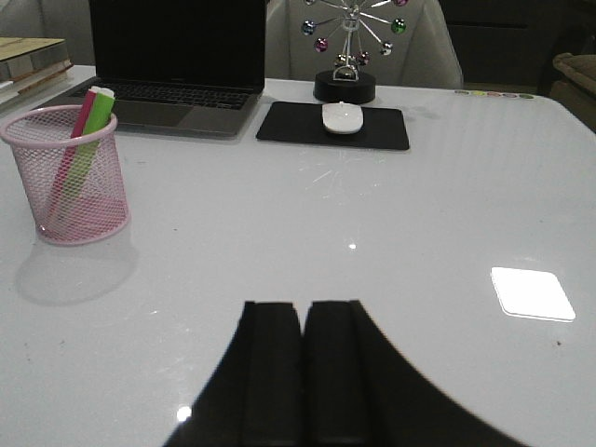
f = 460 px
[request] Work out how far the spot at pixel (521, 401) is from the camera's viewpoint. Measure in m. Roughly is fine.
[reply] Roughly 0.29 m
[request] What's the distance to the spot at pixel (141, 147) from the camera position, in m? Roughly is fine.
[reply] Roughly 0.59 m
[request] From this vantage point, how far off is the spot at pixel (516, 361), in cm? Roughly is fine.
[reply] Roughly 31 cm
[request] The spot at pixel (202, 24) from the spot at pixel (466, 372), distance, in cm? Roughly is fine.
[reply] Roughly 68 cm
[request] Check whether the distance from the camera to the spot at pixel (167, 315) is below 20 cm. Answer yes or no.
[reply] No
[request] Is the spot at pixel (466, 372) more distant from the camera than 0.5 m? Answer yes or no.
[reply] No
